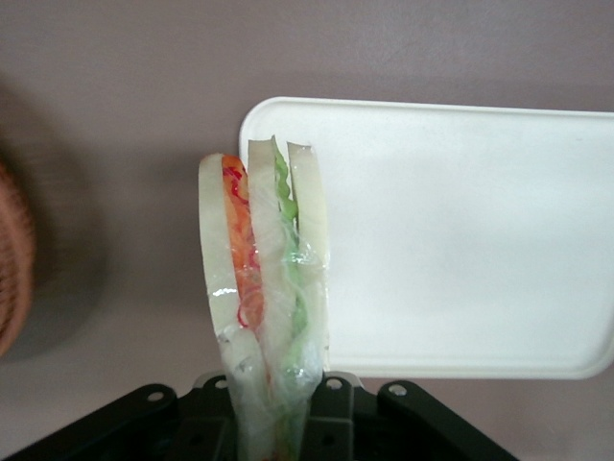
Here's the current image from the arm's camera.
Where in the image do you see a sandwich, and how far from the camera (in m)? (Use "none" if it's out of view.)
(x=264, y=307), 0.118 meters
At which pixel can you see any tray, and how far away, in m? (Use "none" if it's out of view.)
(x=460, y=240), 0.341 meters
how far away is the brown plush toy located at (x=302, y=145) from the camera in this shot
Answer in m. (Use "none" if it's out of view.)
none
What distance is there between the point at (x=186, y=214) and the point at (x=431, y=127) (m)?
roughly 0.222 meters
